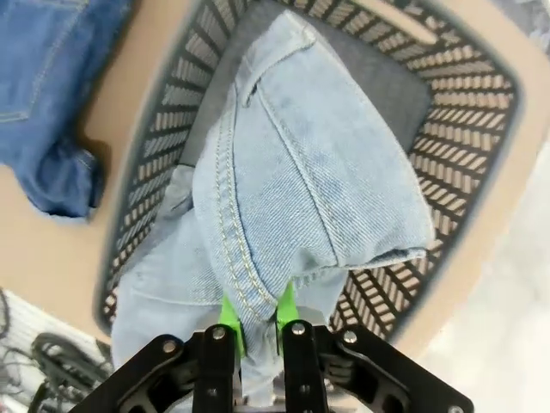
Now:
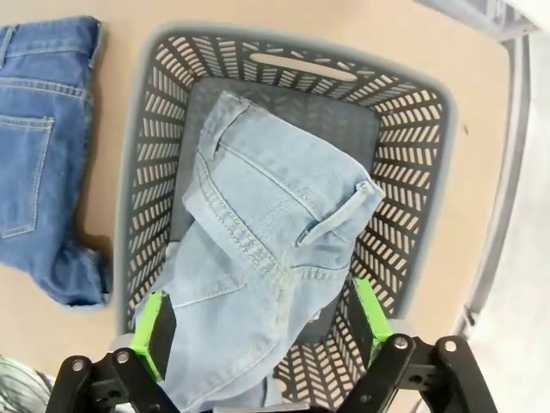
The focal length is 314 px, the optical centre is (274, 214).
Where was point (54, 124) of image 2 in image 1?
[88, 4]
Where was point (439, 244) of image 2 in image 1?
hidden
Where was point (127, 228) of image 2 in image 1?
[149, 123]
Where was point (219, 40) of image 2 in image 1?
out of view
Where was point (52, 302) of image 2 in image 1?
[30, 206]
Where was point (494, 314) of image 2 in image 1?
[458, 330]
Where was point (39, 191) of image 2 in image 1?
[49, 74]
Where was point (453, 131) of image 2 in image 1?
[518, 123]
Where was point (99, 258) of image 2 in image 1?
[95, 164]
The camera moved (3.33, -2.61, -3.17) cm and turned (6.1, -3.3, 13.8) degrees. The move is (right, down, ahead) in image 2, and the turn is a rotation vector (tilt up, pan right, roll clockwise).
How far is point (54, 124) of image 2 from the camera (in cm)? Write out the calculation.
Match in image 1: (88, 4)
Lens distortion: too large to triangulate
Depth ≈ 24.1 cm
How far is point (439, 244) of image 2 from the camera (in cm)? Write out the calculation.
Match in image 1: hidden, so can't triangulate
Depth ≈ 35.1 cm
